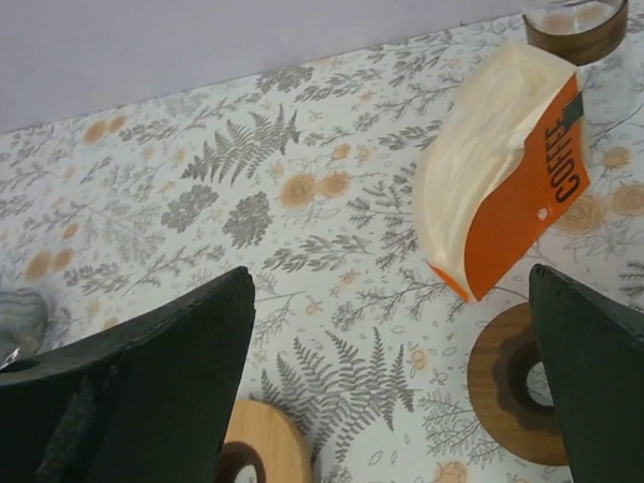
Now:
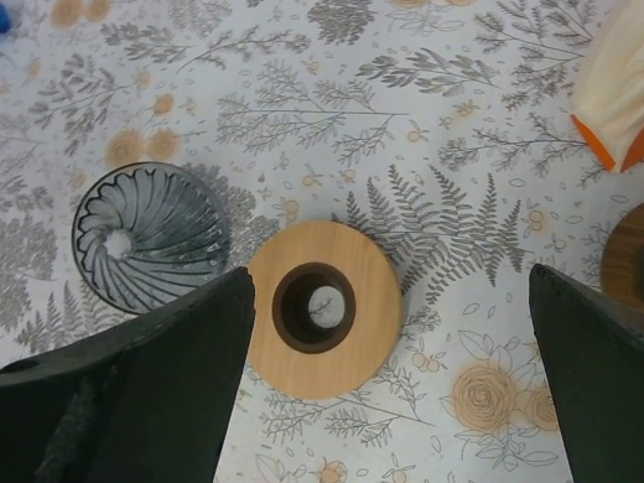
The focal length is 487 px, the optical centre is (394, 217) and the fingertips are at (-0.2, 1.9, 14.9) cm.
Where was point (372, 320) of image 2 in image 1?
out of view
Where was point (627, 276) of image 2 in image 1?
[490, 391]
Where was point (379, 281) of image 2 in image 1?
[283, 448]
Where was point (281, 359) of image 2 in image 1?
out of view
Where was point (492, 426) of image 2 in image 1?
out of view
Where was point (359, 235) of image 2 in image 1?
[266, 408]
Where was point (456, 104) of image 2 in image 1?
[341, 275]
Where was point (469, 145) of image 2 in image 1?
[355, 306]
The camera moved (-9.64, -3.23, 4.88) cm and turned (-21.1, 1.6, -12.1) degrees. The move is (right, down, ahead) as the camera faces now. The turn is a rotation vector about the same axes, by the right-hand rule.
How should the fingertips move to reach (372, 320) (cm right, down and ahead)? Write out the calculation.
In image 1: out of view, so can't triangulate
Depth ≈ 31.6 cm
Right of the camera = (x - centre x) · depth / focal length = (372 - 394) · 31.6 / 487 = -1.4 cm
Down from the camera = (y - centre y) · depth / focal length = (320 - 217) · 31.6 / 487 = 6.7 cm
From the fingertips = (right, down, depth) - fingertips = (-1.4, 6.7, 31.6) - (-0.2, 1.9, 14.9) = (-1.2, 4.8, 16.7) cm
If I closed now, would that point be between the fingertips? no
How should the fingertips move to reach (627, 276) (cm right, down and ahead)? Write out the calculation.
In image 1: (490, 391)
Lens distortion: small
With the camera's turn undone = (490, 391) rotated by (21.1, -1.6, 12.1) degrees = (453, 219)
Disparity in x = 453 - 627 = -174 px
Pixels from centre = 453 - 394 = 59 px
Depth = (focal length · move right - pixels from centre · move ahead) / disparity = (487 · (-9.64) - 59 · 4.88) / (-174) = (-4694.68 - 287.92) / (-174) = -4982.6 / (-174) = 28.6 cm
Right of the camera = (x - centre x) · depth / focal length = (627 - 394) · 28.6 / 487 = 13.7 cm
Down from the camera = (y - centre y) · depth / focal length = (276 - 217) · 28.6 / 487 = 3.5 cm
From the fingertips = (right, down, depth) - fingertips = (13.7, 3.5, 28.6) - (-0.2, 1.9, 14.9) = (13.9, 1.6, 13.7) cm
If I closed now, would that point be between the fingertips? no
